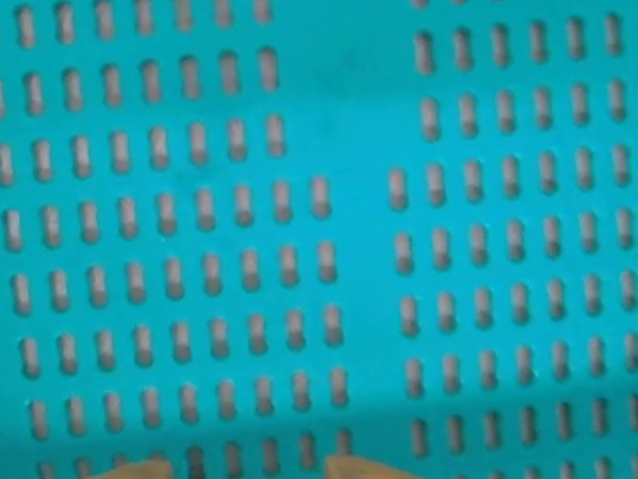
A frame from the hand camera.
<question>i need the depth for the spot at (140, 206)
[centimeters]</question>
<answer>About 15.7cm.</answer>
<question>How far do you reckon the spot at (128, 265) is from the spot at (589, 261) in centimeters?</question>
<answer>About 10.9cm.</answer>
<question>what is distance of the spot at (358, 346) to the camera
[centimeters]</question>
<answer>About 16.8cm.</answer>
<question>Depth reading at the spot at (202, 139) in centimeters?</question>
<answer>About 16.0cm.</answer>
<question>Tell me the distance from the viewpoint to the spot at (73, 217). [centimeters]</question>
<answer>About 15.5cm.</answer>
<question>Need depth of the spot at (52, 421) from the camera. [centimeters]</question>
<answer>About 15.9cm.</answer>
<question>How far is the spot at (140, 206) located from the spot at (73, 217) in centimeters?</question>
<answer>About 1.6cm.</answer>
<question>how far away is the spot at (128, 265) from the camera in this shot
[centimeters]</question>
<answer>About 15.9cm.</answer>
